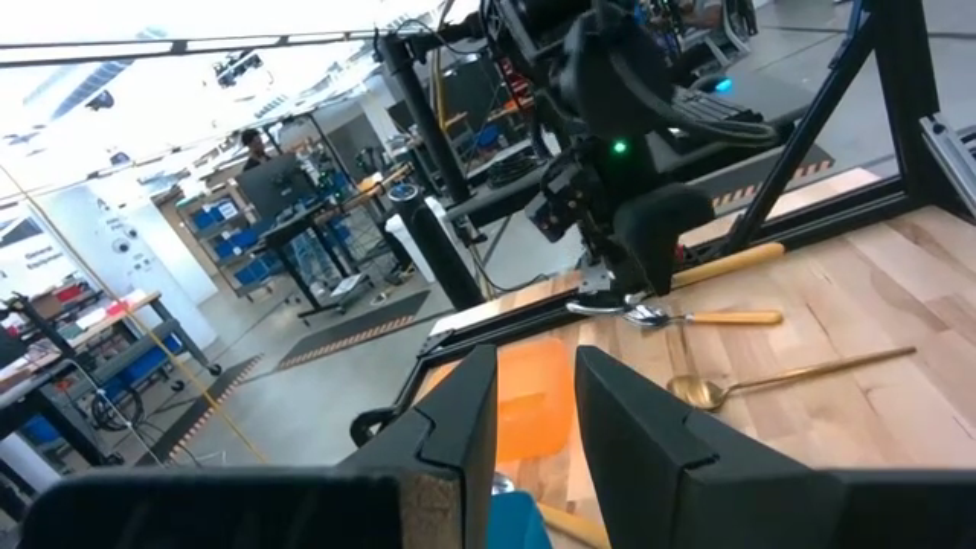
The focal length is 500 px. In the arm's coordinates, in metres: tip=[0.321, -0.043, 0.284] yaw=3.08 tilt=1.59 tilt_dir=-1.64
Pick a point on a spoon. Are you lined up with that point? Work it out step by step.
Spoon: at (690, 388)
Spot straight below the gripper: below the picture
Error right in the picture ≈ 0.083 m
Error up in the picture ≈ 0.335 m
Picture right, in the arm's axes = (cos(yaw), sin(yaw)) = (cos(3.08), sin(3.08)) = (-0.998, 0.062)
Picture up, in the arm's axes = (-sin(yaw), cos(yaw)) = (-0.062, -0.998)
Move = error right * picture right + error up * picture up = 0.083 * (-0.998, 0.062) + 0.335 * (-0.062, -0.998) = (-0.104, -0.329) m
Goal = tip + move = (0.321, -0.043) + (-0.104, -0.329) = (0.217, -0.372) m
Length of the move = sqrt((-0.104)^2 + (-0.329)^2) = 0.345 m
Lined up (within 0.02 m)? 0.345 >= 0.02, so no
